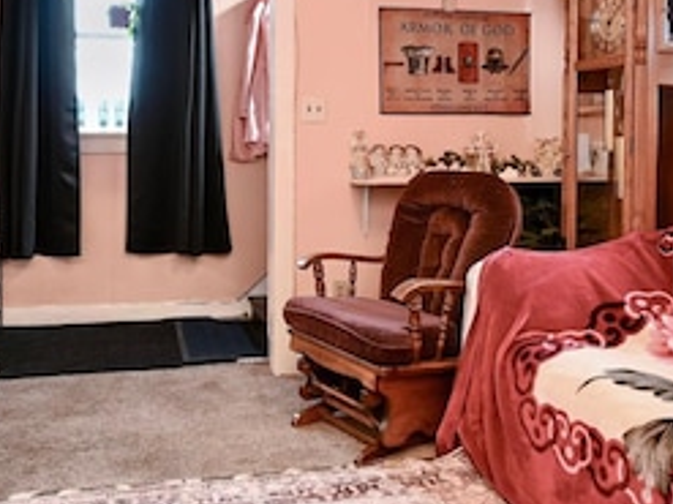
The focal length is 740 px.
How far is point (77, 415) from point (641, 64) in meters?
2.55

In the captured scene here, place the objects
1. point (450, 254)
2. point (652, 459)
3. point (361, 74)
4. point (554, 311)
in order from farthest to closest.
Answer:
1. point (361, 74)
2. point (450, 254)
3. point (554, 311)
4. point (652, 459)

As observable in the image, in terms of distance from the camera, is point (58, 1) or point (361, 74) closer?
point (361, 74)

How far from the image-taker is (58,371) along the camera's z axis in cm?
355

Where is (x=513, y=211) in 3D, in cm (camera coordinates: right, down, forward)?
(66, -16, 282)

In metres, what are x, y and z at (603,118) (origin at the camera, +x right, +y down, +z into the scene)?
(1.10, -0.56, 3.06)

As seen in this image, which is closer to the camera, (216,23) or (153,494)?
(153,494)

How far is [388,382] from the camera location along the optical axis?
2.59 meters

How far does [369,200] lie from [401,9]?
947 millimetres

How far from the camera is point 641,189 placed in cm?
276

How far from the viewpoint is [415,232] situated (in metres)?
3.20

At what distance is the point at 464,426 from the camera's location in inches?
98.4

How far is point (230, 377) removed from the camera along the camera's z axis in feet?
11.5

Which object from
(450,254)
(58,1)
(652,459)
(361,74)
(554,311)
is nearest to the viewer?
(652,459)

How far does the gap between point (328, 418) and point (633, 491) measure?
141 cm

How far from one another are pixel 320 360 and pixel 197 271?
1.99m

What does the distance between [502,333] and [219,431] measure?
1.16m

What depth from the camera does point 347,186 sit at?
142 inches

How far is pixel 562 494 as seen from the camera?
6.52ft

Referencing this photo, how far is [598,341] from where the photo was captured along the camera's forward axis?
88.9 inches

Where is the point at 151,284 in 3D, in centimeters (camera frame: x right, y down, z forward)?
(-117, 19, 464)

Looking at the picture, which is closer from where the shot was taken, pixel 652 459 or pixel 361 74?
pixel 652 459

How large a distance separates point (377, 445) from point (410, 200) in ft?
3.56
